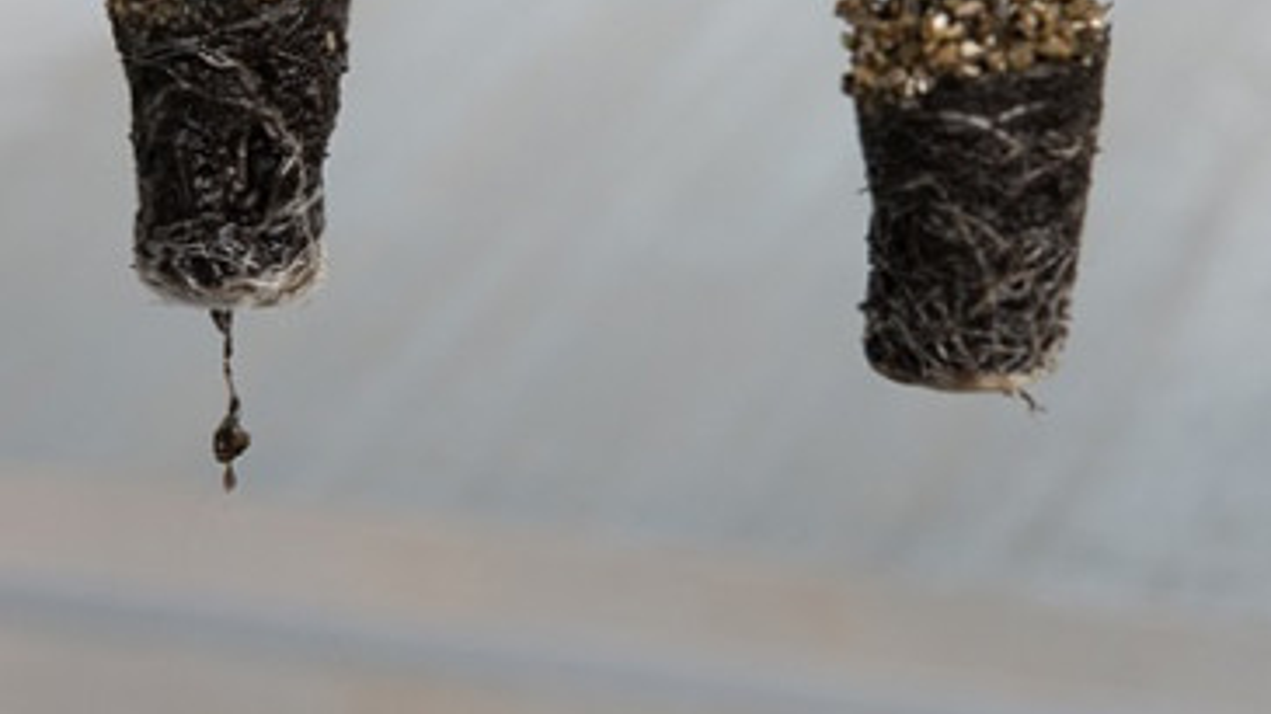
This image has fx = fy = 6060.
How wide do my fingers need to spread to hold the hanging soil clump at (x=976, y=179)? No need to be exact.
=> 0.03 metres
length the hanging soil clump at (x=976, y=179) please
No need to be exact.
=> 0.05 metres
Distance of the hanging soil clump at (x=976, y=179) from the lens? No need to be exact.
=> 0.72 metres
